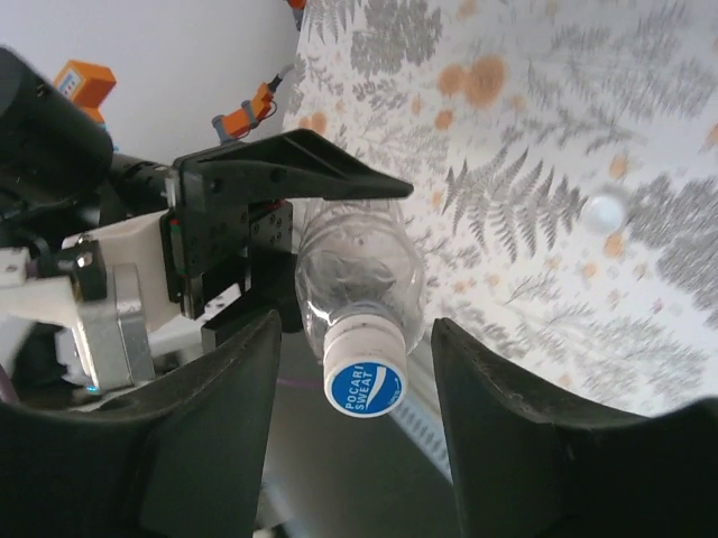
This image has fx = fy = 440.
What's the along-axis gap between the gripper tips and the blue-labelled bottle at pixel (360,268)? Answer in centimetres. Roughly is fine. 4 centimetres
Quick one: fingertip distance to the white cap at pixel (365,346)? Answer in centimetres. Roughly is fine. 1 centimetre
